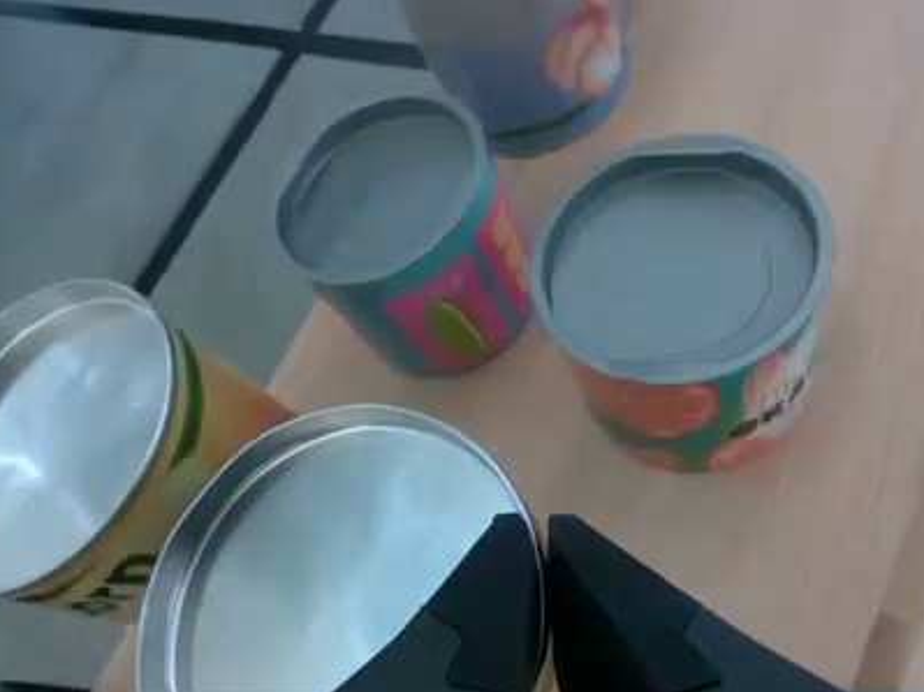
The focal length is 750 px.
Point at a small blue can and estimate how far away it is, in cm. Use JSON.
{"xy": [524, 52], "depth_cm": 22.1}
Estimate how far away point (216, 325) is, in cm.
155.1
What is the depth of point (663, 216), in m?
0.17
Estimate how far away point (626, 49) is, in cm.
24.9
